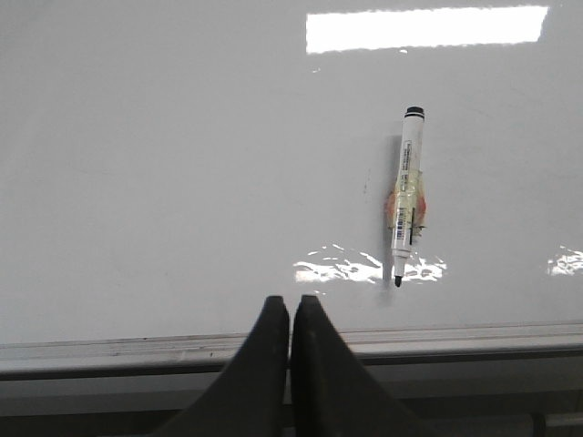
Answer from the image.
(1) How far into the scene is the marker, counting from the camera?
Solution: 341 millimetres.
(2) The marker — how long is it?
Solution: 138 millimetres.
(3) How wide should I open the fingers to get around the marker?
Solution: 16 millimetres.
